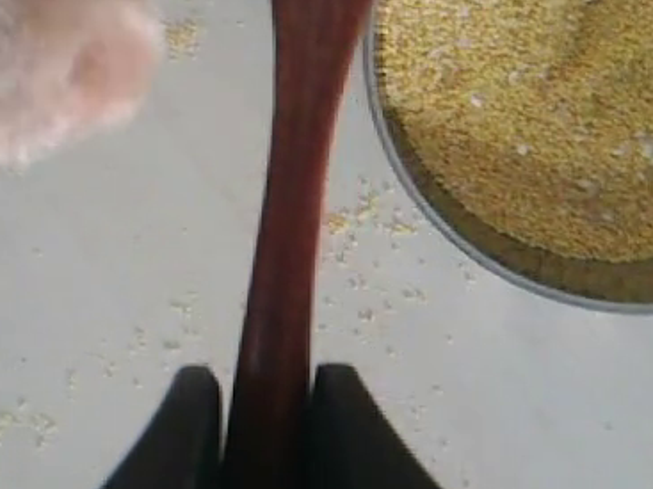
**Compute the norm of the vector from point (557, 262) to point (289, 326).
A: 293 mm
B: 168 mm**
B: 168 mm

**need distance point (182, 176) to point (123, 344)
A: 65 mm
B: 44 mm
C: 30 mm
D: 95 mm**
A: 65 mm

**How far into the scene is point (289, 326), counting from the camera?
A: 179 mm
B: 106 mm
C: 304 mm
D: 63 mm**
B: 106 mm

**Point (605, 93) closer than 100 mm to the lens?
A: Yes
B: No**
B: No

**Give me the depth of point (182, 176).
A: 148 mm
B: 307 mm
C: 213 mm
D: 441 mm**
B: 307 mm

**Which is the closer of the two, point (557, 262) or point (169, 447)?
A: point (169, 447)
B: point (557, 262)**
A: point (169, 447)

**I want to know how far point (123, 344) is from the camera.
A: 150 mm
B: 1400 mm
C: 316 mm
D: 665 mm**
C: 316 mm

